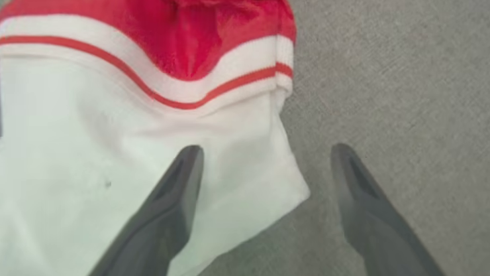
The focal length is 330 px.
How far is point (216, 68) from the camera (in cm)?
13.0
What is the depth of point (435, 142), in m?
0.162
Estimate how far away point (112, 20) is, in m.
0.123
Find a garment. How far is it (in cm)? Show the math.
Pixel: (140, 60)
Edge pixels: (1, 121), (293, 156)
Size in the image = sqrt((293 - 1)^2 + (156 - 121)^2) = 294 px
True size ≈ 11.1 cm
Distance from the camera = focal length * true size / size in the image = 330 * 11.1 / 294 = 12.5 cm
